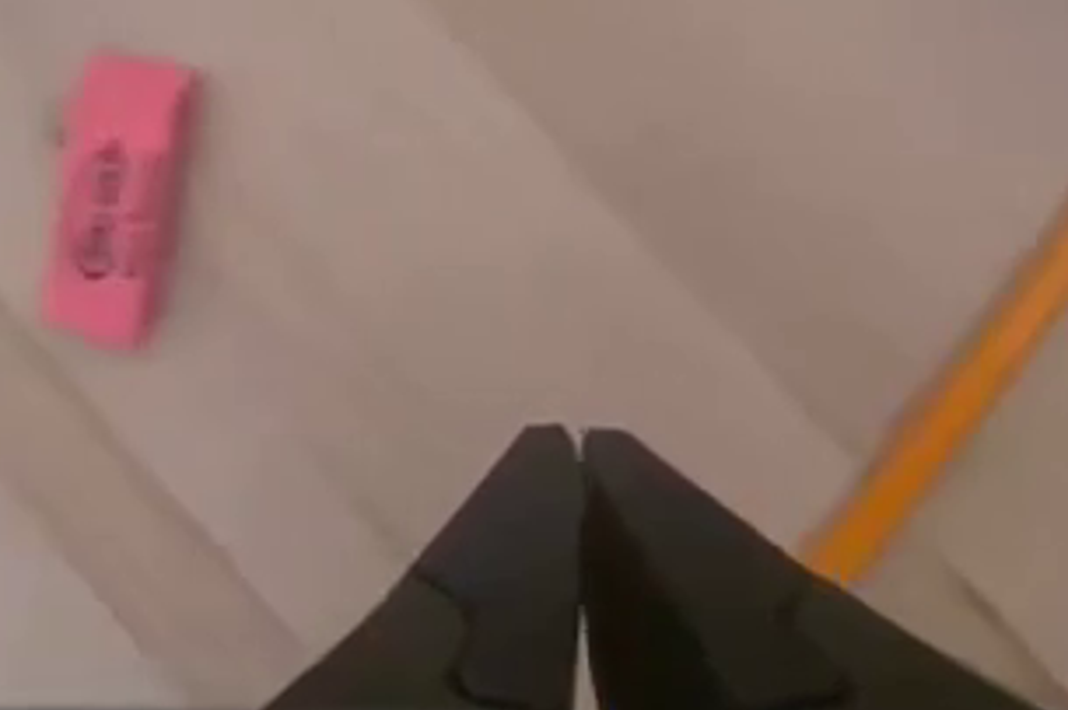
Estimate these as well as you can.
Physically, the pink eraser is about 0.051 metres in length.
